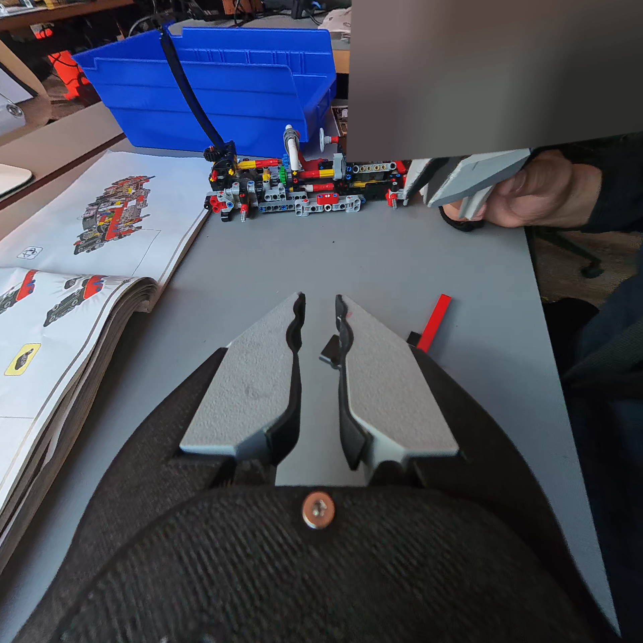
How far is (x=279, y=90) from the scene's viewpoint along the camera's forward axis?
310 millimetres

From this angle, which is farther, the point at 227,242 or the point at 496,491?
the point at 227,242

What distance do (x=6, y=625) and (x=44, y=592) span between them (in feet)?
0.044

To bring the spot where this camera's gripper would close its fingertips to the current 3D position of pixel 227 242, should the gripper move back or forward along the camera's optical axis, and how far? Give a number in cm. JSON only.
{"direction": "forward", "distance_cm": 12.4}

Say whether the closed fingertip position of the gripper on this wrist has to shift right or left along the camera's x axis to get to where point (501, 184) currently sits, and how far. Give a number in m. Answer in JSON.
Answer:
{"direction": "right", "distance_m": 0.135}

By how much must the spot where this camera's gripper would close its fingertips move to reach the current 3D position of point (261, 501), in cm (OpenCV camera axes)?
(-1.1, 4.9, -10.1)

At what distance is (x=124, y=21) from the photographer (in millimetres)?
1578

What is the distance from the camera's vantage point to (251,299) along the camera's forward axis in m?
0.231

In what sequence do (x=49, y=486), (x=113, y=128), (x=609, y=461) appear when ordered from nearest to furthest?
1. (x=49, y=486)
2. (x=609, y=461)
3. (x=113, y=128)

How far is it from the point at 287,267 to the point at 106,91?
0.366 meters

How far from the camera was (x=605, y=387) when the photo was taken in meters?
0.192

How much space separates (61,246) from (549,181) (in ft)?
1.452

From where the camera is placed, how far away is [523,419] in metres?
0.169

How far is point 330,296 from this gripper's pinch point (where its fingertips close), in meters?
0.080

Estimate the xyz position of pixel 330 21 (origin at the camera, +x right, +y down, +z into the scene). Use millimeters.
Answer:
(18, -593, 533)

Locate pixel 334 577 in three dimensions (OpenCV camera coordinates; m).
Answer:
(0.002, 0.040, 0.042)

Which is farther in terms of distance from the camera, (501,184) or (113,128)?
(113,128)

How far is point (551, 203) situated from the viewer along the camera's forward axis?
9.05 inches

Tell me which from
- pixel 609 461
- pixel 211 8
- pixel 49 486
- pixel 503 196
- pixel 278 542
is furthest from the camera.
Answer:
pixel 211 8

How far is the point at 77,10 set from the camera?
1278mm

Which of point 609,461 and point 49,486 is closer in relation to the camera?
point 49,486

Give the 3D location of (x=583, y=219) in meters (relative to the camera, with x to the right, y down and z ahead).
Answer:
(0.250, -0.098, 0.258)

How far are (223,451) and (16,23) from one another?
2.039 metres

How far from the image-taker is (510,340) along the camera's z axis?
0.203 metres

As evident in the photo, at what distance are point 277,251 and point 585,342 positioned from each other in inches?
12.68

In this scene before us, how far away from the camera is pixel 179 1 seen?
1.674 meters

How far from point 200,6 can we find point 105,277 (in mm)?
798
